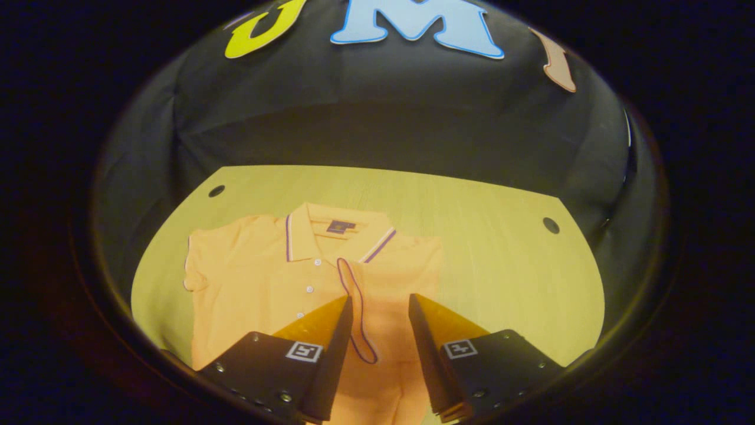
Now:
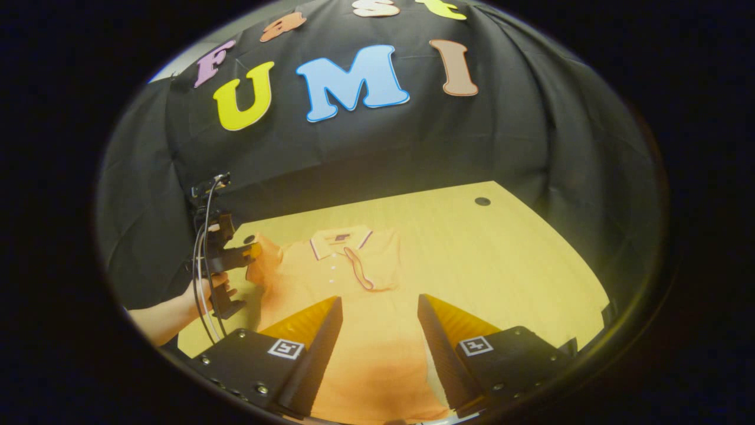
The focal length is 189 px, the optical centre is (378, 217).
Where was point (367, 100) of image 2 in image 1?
[440, 36]
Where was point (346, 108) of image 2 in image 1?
[403, 36]
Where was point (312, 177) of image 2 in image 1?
[324, 119]
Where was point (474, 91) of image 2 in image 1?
[572, 88]
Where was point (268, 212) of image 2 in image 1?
[253, 159]
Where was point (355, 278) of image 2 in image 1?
hidden
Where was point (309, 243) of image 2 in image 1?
[284, 223]
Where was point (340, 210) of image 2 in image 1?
[351, 176]
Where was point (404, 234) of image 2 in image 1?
[448, 251]
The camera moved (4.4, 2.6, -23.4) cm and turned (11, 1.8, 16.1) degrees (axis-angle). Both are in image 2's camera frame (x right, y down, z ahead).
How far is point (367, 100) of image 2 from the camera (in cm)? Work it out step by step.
Match in image 1: (440, 36)
Lens distortion: too large to triangulate
Depth by eye: about 50.3 cm
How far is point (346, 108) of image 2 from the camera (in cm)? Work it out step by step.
Match in image 1: (403, 36)
Lens distortion: too large to triangulate
Depth by eye: about 51.6 cm
